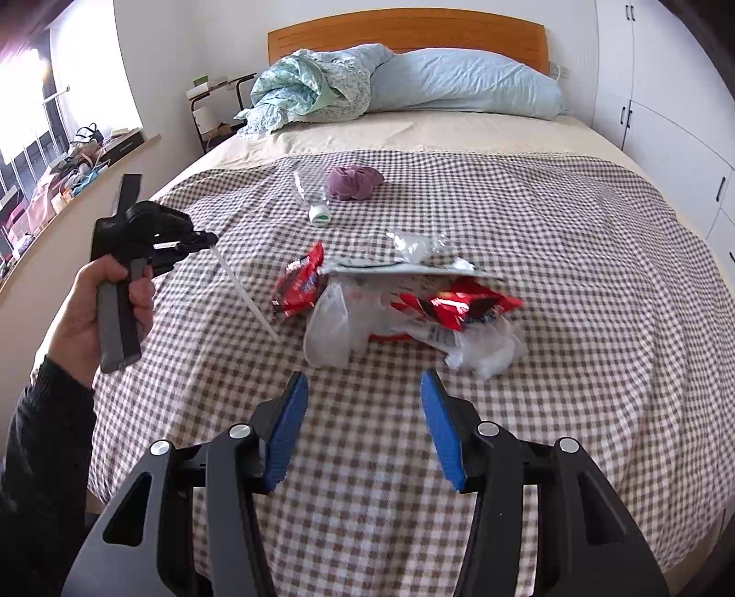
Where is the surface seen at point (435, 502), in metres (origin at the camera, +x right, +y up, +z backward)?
(0.051, -0.145, -0.165)

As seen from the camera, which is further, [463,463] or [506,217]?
[506,217]

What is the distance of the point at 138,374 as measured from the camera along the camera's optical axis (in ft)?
0.833

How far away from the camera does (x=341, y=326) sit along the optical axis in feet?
0.770

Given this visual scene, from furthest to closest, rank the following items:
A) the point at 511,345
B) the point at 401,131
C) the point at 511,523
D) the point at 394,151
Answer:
the point at 401,131 > the point at 394,151 > the point at 511,345 > the point at 511,523

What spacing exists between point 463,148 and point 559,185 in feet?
0.843

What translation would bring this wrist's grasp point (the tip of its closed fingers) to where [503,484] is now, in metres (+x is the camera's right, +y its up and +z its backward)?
(0.033, -0.008, 0.075)

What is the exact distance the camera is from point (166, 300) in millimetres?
333

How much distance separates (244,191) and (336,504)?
0.580 m

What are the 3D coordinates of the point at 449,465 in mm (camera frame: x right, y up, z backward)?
(26, -49, -73)

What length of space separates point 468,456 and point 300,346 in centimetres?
21.5

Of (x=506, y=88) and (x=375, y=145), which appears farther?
(x=506, y=88)

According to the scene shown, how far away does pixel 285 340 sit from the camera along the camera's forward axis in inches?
10.61

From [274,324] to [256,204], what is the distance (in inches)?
12.20

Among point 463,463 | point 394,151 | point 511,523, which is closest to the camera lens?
point 511,523

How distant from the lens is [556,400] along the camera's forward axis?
0.663 feet

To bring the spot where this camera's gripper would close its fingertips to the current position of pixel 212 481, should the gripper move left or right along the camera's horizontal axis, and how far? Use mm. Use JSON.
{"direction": "left", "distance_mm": 40}

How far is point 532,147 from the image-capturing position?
0.585 metres

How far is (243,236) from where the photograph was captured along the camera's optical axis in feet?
1.318

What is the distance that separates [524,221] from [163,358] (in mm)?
534

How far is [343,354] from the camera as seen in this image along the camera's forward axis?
0.773 ft

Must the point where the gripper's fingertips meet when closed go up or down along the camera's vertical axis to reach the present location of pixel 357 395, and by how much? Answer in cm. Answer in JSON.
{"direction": "down", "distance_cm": 3.9}

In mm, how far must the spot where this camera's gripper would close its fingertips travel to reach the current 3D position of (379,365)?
122

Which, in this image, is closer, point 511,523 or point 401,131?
point 511,523

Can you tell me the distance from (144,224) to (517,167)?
0.626 m

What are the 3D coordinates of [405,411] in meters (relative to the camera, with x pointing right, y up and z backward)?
(0.032, -0.085, -0.213)

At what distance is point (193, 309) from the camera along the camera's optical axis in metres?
0.310
